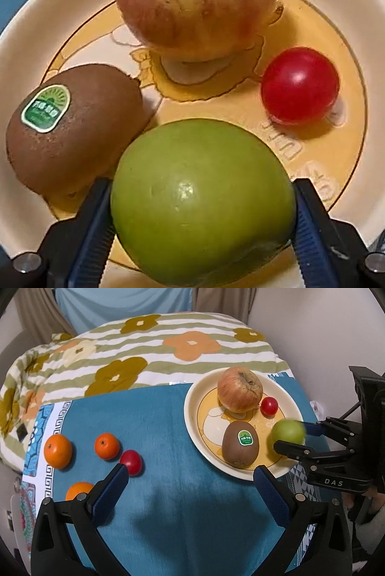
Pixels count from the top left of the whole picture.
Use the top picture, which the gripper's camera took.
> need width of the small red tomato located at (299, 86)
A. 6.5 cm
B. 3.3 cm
B
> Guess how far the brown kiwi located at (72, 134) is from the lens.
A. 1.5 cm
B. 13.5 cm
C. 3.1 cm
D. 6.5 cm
B
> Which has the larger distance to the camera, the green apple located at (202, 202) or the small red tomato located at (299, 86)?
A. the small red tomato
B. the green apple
A
